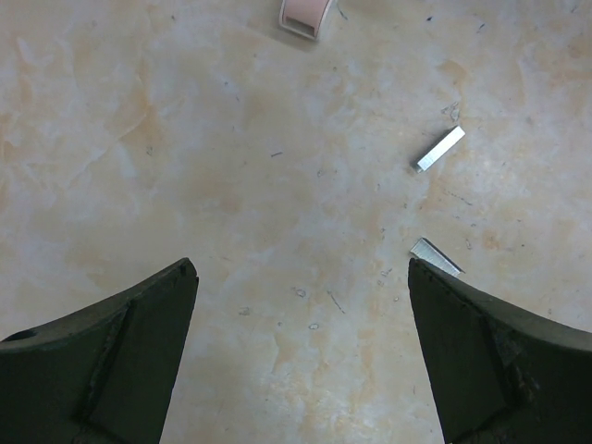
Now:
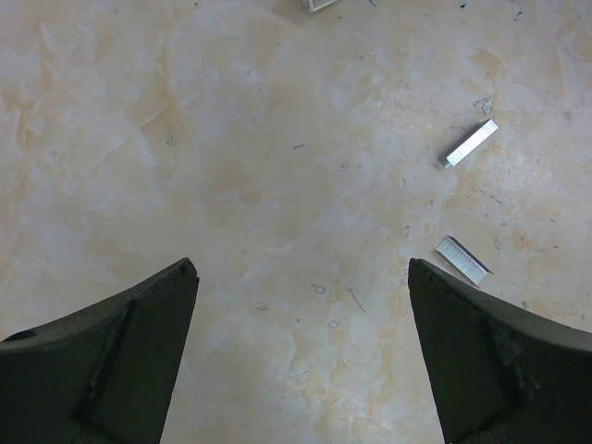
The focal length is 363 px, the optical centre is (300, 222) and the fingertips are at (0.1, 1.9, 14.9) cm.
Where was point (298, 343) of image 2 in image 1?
[280, 346]
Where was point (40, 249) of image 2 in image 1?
[19, 260]
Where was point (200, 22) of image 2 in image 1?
[177, 35]
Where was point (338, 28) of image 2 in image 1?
[311, 40]
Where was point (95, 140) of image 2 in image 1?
[75, 151]
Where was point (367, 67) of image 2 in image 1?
[341, 77]
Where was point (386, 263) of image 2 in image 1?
[363, 265]
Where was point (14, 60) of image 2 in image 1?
out of view
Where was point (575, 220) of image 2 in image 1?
[540, 219]
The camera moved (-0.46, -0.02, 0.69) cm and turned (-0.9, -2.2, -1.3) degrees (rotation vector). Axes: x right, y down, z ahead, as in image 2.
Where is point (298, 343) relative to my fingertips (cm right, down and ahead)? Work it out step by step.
In image 1: (280, 346)
Lens distortion: small
With the camera's turn undone = (280, 346) rotated by (0.9, 2.2, 1.3) degrees = (291, 339)
Parallax in x = 291 - 298 = -7 px, too small to triangulate
Depth: about 23.5 cm
Right of the camera = (x - centre x) * depth / focal length = (298 - 300) * 23.5 / 363 = -0.1 cm
Down from the camera = (y - centre y) * depth / focal length = (343 - 222) * 23.5 / 363 = 7.8 cm
From the fingertips = (right, down, depth) - fingertips = (-0.1, 7.8, 23.5) - (0.1, 1.9, 14.9) = (-0.2, 5.9, 8.6) cm
Between the fingers? no
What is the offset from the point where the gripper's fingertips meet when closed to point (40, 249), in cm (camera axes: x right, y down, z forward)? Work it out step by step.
In image 1: (19, 260)
Lens distortion: small
With the camera's turn undone = (19, 260) rotated by (0.9, 2.2, 1.3) degrees = (40, 247)
Parallax in y = 247 - 249 = -2 px, too small to triangulate
Depth: about 23.8 cm
Right of the camera: about -17.4 cm
Down from the camera: about 1.8 cm
From the fingertips = (right, down, depth) - fingertips = (-17.4, 1.8, 23.8) - (0.1, 1.9, 14.9) = (-17.5, -0.1, 8.9) cm
Between the fingers? no
